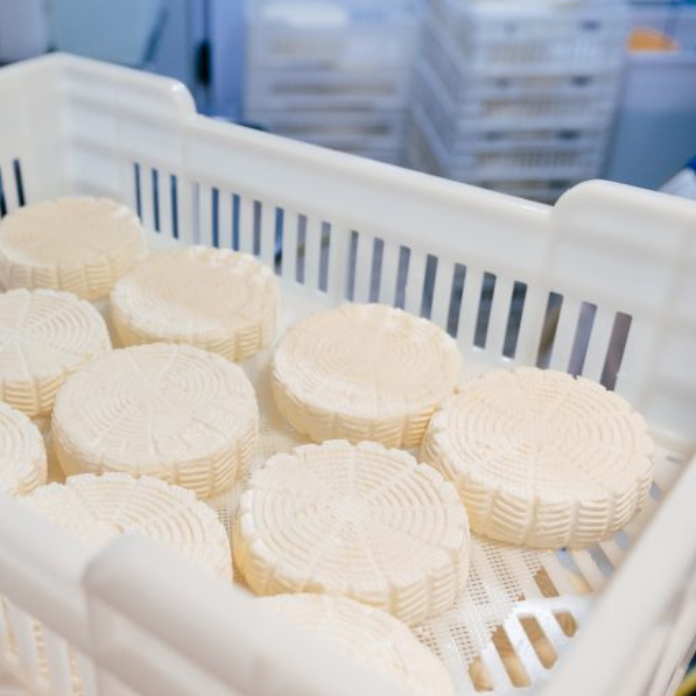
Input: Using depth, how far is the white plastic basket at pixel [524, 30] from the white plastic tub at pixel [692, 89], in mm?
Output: ~413 millimetres
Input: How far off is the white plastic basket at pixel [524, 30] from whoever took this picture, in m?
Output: Maybe 2.304 metres.
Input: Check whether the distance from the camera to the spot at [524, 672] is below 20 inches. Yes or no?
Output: No
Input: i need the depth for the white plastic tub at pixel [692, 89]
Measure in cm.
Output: The camera is 242.9 centimetres from the white plastic tub at pixel [692, 89].
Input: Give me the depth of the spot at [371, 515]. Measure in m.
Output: 1.187 metres, roughly.
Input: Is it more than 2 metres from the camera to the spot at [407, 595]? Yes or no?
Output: No
